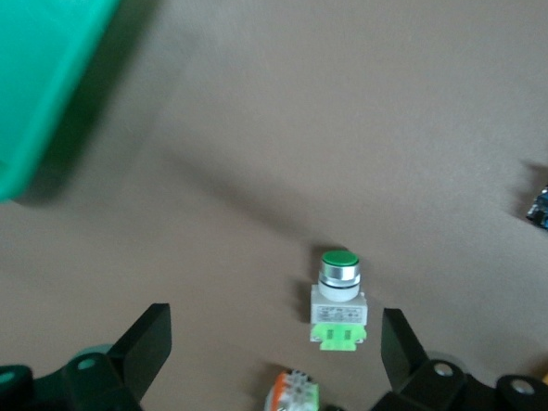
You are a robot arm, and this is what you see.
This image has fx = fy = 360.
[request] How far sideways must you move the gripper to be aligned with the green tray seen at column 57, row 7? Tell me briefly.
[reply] Probably 5.7 inches to the left.
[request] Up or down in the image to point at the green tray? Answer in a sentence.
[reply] It's up.
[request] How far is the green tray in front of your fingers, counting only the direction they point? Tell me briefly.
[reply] Roughly 3.1 inches.
